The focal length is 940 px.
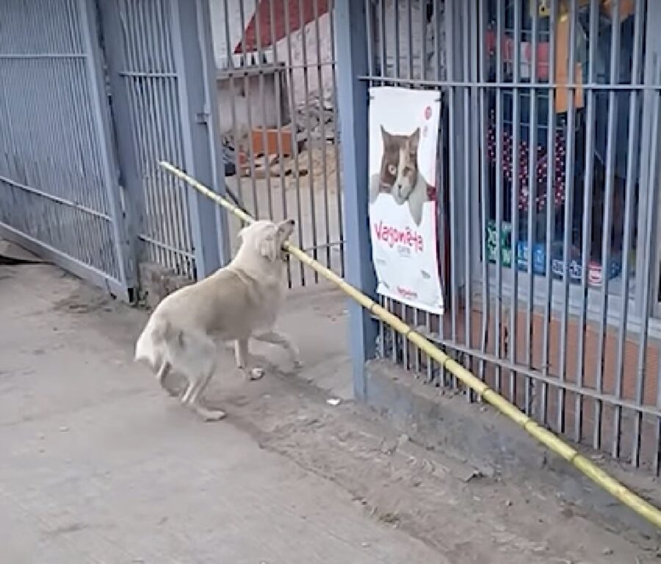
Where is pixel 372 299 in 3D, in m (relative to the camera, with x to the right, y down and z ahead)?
(0.21, 0.09, 4.59)

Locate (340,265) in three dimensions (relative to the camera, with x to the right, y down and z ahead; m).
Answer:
(0.08, -0.13, 7.20)

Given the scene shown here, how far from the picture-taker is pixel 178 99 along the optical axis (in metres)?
5.72

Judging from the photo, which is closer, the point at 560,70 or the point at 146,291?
the point at 560,70

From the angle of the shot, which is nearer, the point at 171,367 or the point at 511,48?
the point at 511,48

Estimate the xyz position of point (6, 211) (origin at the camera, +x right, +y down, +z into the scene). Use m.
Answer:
(-2.98, -0.65, 8.64)

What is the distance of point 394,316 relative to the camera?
4469 mm

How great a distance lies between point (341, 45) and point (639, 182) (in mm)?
1577

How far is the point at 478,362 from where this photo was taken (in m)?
4.14

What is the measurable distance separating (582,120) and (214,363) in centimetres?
226

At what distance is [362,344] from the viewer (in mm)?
4684

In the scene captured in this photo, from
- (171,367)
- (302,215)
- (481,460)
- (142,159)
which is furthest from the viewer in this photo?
(302,215)

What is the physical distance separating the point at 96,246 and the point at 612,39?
4769 millimetres

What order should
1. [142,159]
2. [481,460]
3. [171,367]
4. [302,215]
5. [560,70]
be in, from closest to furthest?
[560,70] < [481,460] < [171,367] < [142,159] < [302,215]

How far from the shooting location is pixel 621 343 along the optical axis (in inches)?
135

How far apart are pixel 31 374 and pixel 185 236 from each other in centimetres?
133

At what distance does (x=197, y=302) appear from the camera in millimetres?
4754

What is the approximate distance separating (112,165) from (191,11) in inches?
57.8

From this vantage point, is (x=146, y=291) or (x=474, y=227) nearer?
(x=474, y=227)

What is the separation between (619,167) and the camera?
3.46 meters

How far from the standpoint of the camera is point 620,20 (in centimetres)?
325

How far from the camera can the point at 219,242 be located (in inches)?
235

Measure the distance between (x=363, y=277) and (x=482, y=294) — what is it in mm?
749
